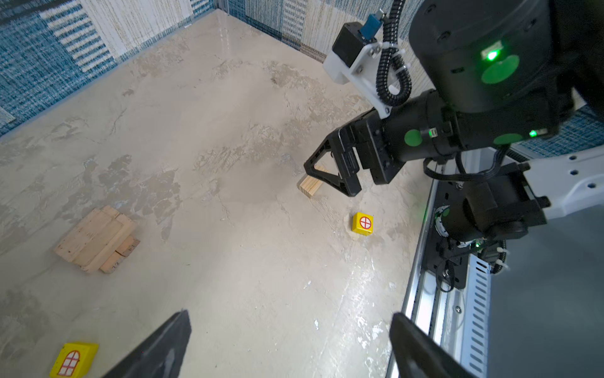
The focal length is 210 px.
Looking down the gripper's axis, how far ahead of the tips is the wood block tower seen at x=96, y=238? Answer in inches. About 6.0 inches
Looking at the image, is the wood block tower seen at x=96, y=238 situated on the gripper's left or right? Left
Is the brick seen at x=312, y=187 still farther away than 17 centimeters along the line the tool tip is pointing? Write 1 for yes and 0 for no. 1
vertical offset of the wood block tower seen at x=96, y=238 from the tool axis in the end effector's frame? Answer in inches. Down: 3.7 inches
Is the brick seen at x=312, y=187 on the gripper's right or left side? Right
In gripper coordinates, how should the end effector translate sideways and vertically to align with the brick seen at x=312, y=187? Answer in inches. Right: 1.8 inches; down: 3.7 inches
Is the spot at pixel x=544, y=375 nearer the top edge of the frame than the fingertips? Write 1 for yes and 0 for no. 0
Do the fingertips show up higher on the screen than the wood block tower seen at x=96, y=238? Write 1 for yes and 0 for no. 0
